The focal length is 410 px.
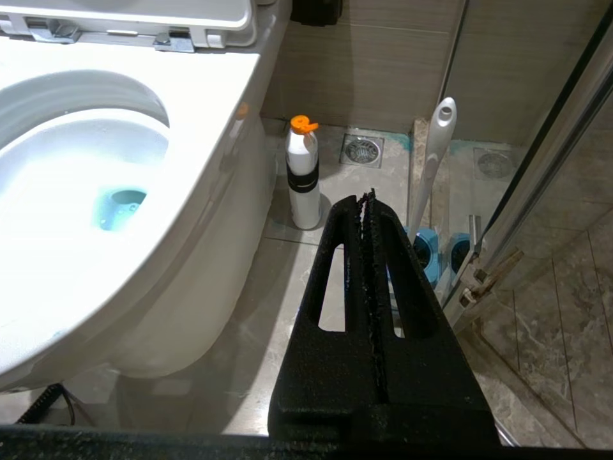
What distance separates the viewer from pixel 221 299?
73.1 centimetres

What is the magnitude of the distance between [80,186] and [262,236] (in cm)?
36.6

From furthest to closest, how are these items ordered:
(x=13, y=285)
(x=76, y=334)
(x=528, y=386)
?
1. (x=528, y=386)
2. (x=13, y=285)
3. (x=76, y=334)

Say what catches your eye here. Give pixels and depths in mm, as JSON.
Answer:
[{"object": "orange cap", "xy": [301, 124], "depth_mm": 681}, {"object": "brush handle", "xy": [435, 153], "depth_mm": 470}]

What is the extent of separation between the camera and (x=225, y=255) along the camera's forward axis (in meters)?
0.697

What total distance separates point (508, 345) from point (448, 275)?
259 mm

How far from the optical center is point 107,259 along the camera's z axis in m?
0.391

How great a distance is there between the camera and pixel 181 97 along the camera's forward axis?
1.686 feet

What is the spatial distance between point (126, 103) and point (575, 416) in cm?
83.7

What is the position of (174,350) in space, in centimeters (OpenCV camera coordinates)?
(-19.5, 17.8, 62.0)

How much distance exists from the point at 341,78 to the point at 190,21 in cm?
47.0

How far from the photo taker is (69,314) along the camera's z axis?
1.178 feet

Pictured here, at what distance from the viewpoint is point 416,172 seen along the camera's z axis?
35.59 inches

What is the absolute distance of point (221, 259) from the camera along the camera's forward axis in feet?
2.252

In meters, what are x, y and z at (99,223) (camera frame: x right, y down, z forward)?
(-0.316, -0.010, 0.642)

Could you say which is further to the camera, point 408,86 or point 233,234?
point 408,86

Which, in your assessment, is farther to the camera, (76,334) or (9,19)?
(9,19)

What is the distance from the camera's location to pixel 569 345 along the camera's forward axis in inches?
28.25
